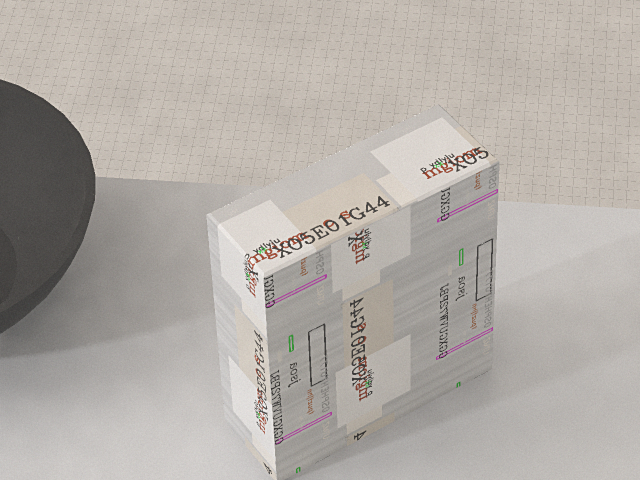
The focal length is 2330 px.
Operator: Let me know the depth of the surface at x=418, y=252. In centimetres, please. No need to be exact.
Robot: The camera is 64 centimetres from the surface at x=418, y=252.
Operator: Let me know the depth of the box at x=355, y=290. In centimetres, please. No need to be exact.
Robot: The box at x=355, y=290 sits about 63 centimetres away.
Operator: Which is the closer of the two, the surface at x=232, y=5 or the surface at x=326, y=309?
Robot: Looks like the surface at x=326, y=309.
Operator: Tell me how far it is between the box at x=355, y=290 and the surface at x=232, y=5. In centimetres, please. No need to be exact.
Robot: roughly 133 centimetres
